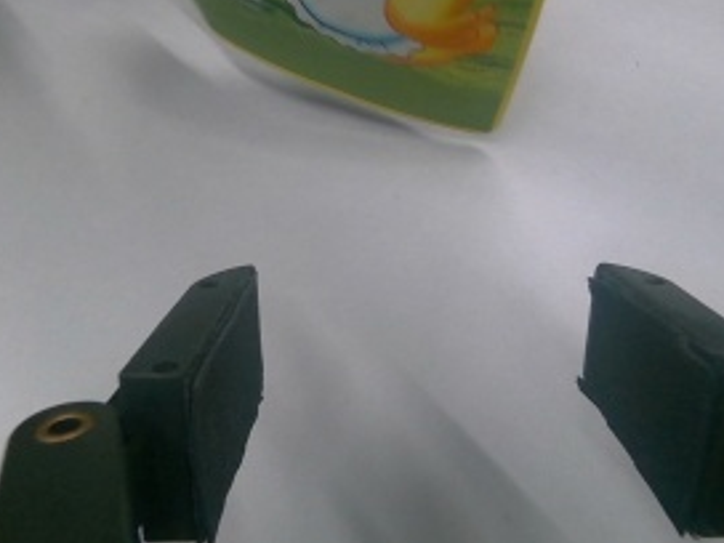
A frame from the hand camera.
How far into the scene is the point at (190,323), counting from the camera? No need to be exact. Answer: 3 in.
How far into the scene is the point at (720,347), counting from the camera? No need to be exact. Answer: 3 in.
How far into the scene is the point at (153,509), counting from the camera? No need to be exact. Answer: 3 in.
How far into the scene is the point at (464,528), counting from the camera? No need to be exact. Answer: 5 in.
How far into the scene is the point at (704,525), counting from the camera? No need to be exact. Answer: 3 in.
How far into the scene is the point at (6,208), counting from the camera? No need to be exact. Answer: 7 in.
